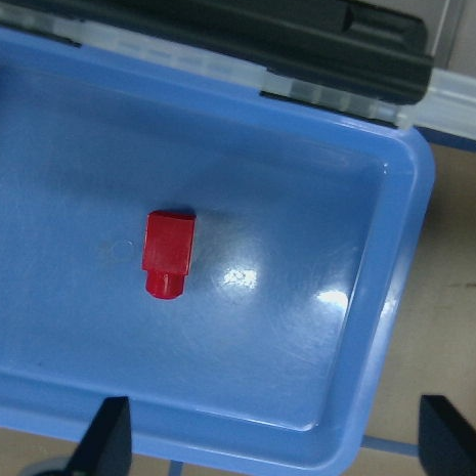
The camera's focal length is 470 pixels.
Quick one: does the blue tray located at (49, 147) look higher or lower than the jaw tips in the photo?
Higher.
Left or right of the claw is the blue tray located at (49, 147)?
Left.
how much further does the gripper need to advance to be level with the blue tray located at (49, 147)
17.8 centimetres.
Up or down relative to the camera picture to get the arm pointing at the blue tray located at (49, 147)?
Up.
